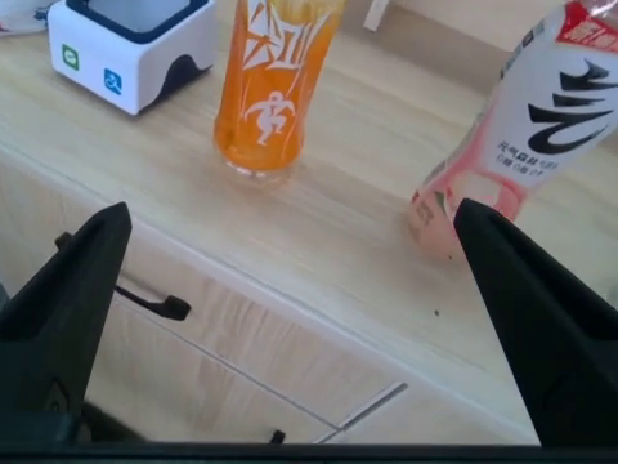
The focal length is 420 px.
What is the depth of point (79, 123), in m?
0.34
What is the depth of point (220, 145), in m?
0.32
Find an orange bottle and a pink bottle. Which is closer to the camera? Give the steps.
Orange bottle: at (273, 77), depth: about 26.0 cm
Pink bottle: at (524, 129), depth: about 22.8 cm
Depths: 22.8 < 26.0
Closer to the camera: pink bottle
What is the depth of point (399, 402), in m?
0.30
